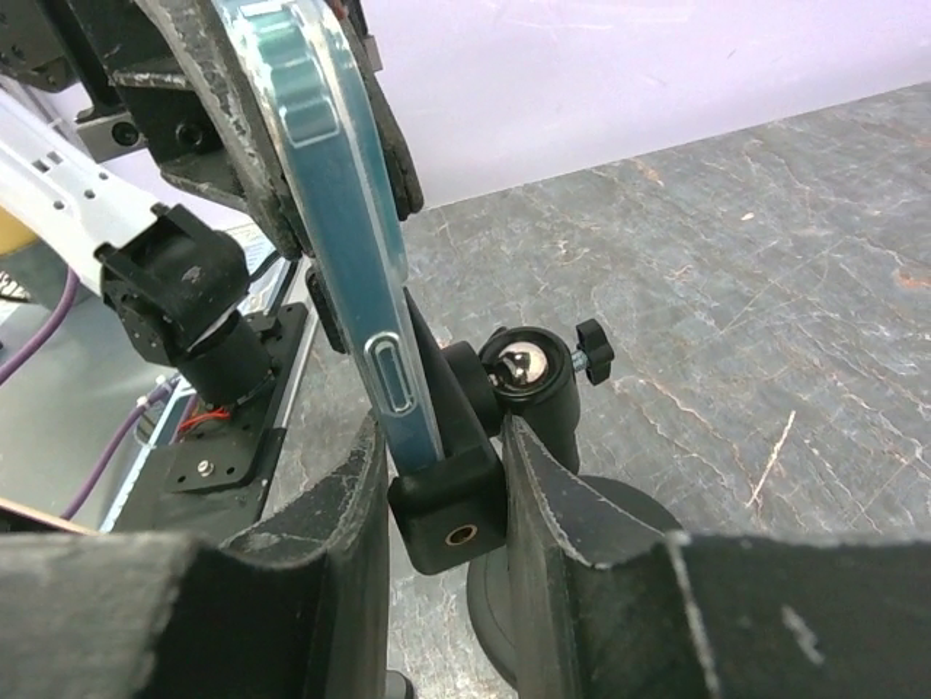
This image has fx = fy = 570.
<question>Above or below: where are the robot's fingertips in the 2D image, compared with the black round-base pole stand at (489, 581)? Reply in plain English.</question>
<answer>In the 2D image, the robot's fingertips are above the black round-base pole stand at (489, 581).</answer>
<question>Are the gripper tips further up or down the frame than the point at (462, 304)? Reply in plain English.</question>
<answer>In the frame, the gripper tips appear further down.</answer>
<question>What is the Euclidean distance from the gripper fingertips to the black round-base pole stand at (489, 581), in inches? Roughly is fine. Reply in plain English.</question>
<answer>The gap between the jaw tips and the black round-base pole stand at (489, 581) is about 6 in.</answer>
